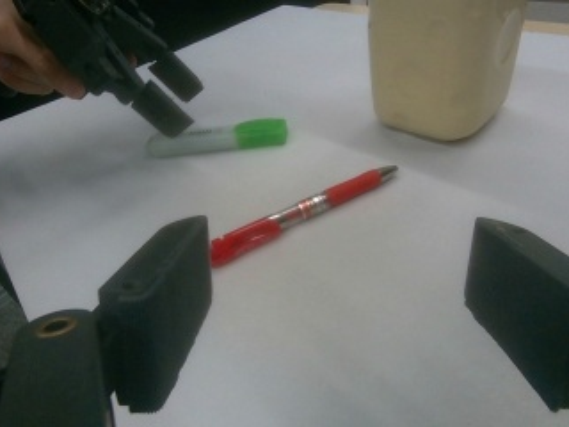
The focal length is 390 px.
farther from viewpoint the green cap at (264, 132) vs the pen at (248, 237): green cap
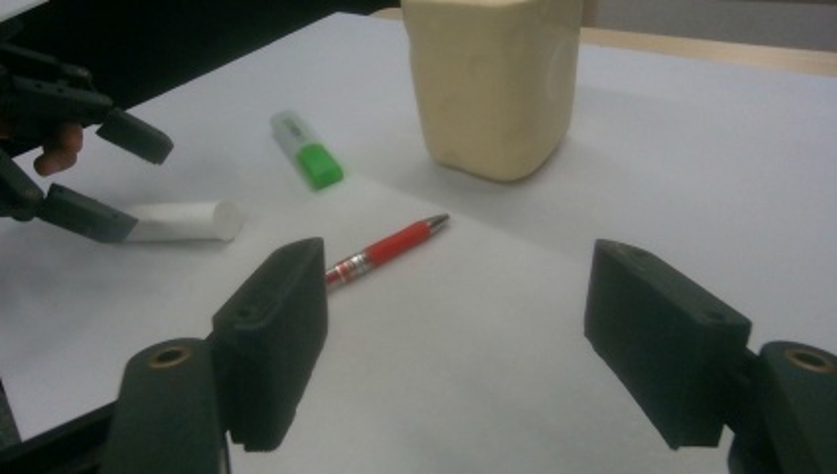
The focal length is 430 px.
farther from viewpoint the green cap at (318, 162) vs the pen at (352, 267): green cap
